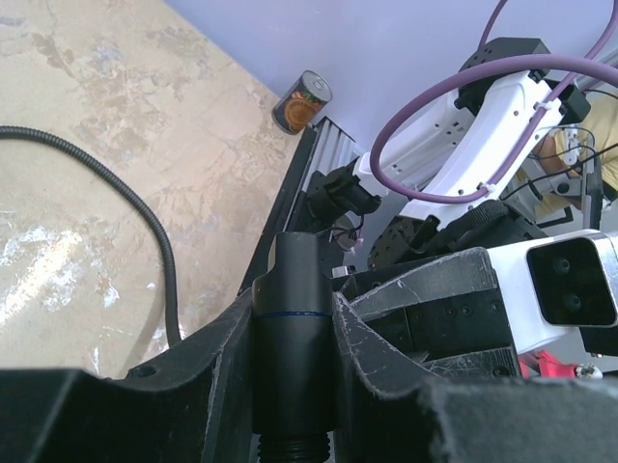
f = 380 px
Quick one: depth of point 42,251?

roughly 40.4 cm

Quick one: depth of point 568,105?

roughly 36.2 cm

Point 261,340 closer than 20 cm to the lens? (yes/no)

yes

